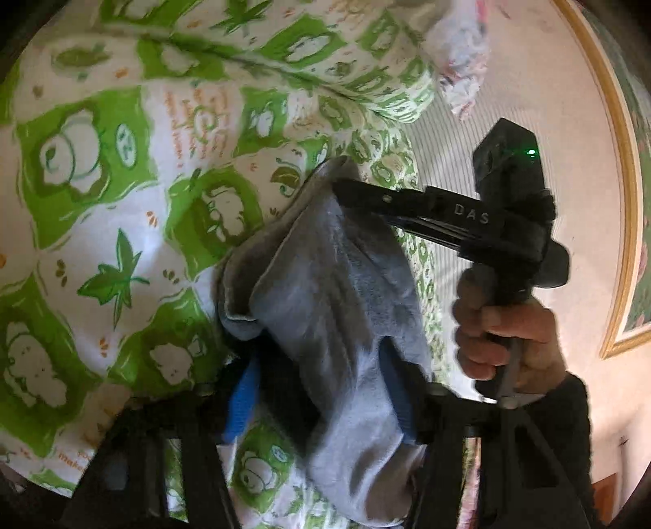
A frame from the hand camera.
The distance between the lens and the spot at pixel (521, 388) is 5 inches.
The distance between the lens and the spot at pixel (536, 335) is 5 inches.
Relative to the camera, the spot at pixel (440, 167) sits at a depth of 17 inches.
